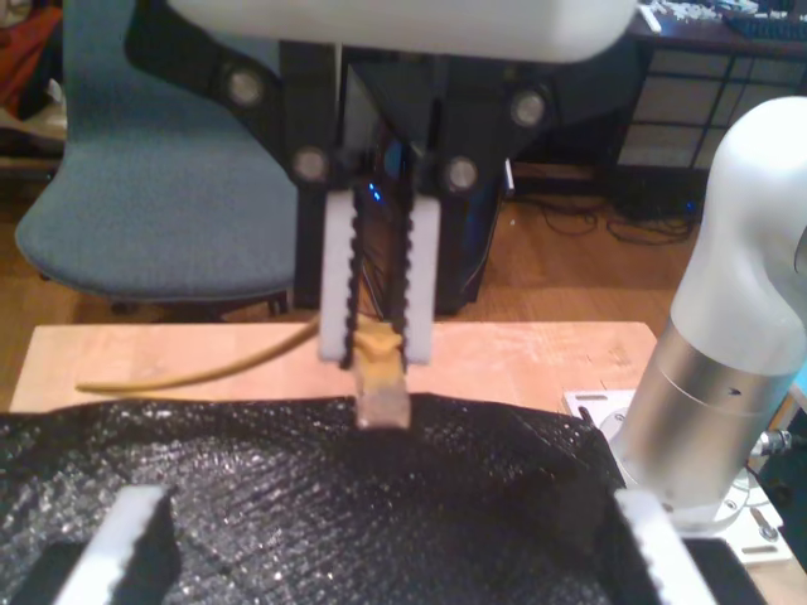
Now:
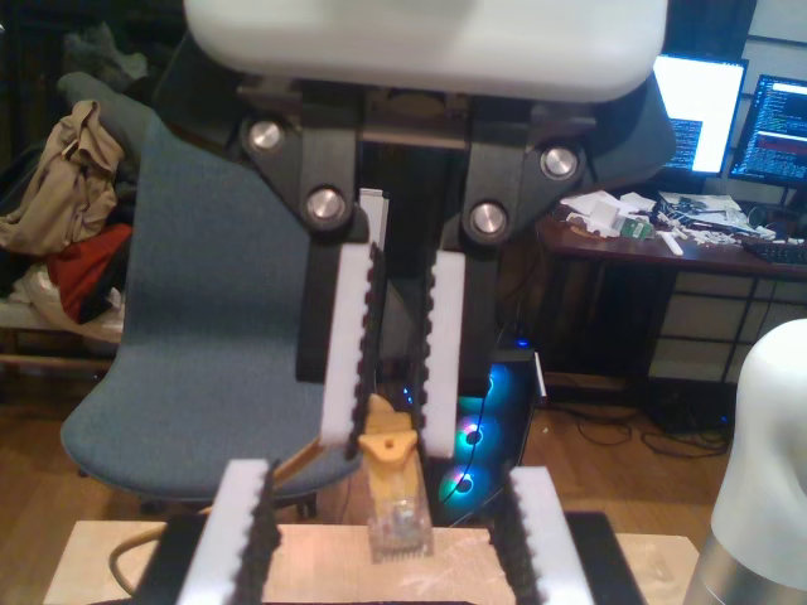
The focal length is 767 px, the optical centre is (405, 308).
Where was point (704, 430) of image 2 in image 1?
[668, 217]
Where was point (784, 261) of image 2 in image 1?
[765, 37]
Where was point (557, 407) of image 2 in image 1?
[525, 199]
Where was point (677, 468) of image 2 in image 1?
[640, 254]
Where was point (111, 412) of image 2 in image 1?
[65, 214]
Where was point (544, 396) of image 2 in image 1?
[511, 188]
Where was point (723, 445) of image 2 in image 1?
[685, 231]
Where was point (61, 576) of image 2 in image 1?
[25, 382]
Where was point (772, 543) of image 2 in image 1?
[731, 332]
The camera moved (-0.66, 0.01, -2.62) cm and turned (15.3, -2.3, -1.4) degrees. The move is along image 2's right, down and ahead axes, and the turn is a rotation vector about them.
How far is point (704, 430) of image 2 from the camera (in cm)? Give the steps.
Same point in image 1: (668, 217)
Lens distortion: small
With the camera's turn undone = (668, 217) rotated by (-15.3, 2.3, 1.4) degrees = (704, 430)
Parallax in x = 704 − 704 = 0 px, too small to triangulate
Depth ≈ 239.7 cm
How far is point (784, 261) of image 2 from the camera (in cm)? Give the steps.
Same point in image 1: (765, 37)
Lens distortion: small
With the camera's turn undone = (765, 37) rotated by (-15.3, 2.3, 1.4) degrees = (787, 258)
Parallax in x = 787 − 784 = 3 px, too small to triangulate
Depth ≈ 178.5 cm
